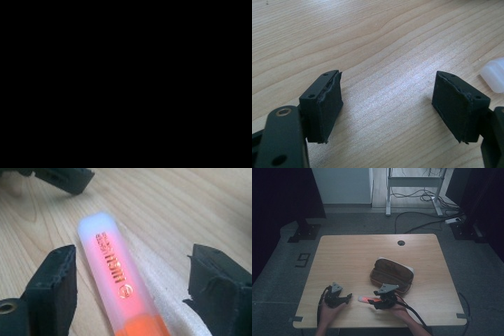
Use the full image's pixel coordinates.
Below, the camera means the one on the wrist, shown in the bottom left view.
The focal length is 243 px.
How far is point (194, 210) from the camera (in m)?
0.171
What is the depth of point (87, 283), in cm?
14.7
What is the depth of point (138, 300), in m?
0.121
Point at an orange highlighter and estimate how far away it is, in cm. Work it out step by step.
Position in the image: (128, 299)
Edges: (107, 315), (148, 295)
Apparent size = sqrt((148 - 107)^2 + (315 - 295)^2) = 46 px
Actual size ≈ 2.4 cm
Distance = focal length * actual size / apparent size = 243 * 2.4 / 46 = 12.7 cm
